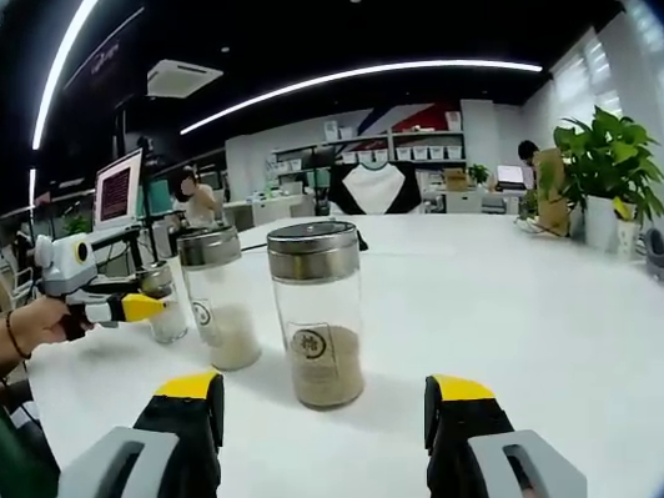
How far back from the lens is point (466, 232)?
66.2cm

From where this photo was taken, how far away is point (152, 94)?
228.3cm

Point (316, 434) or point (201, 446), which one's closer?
point (201, 446)

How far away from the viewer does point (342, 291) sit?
14.2cm

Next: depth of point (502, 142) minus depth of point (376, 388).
362.8cm

